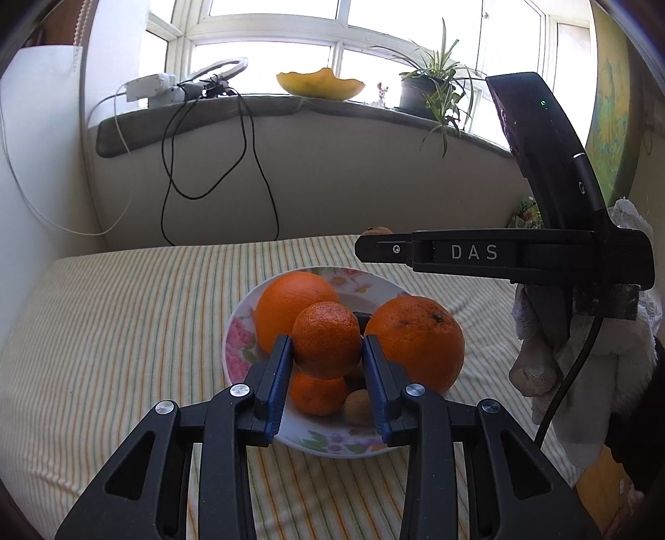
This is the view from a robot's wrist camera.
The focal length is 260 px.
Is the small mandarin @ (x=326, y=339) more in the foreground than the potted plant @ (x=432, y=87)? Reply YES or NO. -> YES.
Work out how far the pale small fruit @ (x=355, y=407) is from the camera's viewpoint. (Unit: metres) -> The pale small fruit @ (x=355, y=407) sits about 0.143 metres away.
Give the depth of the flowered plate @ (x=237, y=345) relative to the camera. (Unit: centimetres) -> Approximately 17.5 centimetres.
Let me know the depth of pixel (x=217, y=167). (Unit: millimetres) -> That's 407 millimetres.
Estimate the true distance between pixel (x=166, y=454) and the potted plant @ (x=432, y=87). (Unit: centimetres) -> That's roughly 59.3 centimetres.
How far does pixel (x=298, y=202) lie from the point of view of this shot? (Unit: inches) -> Maybe 20.1 inches.
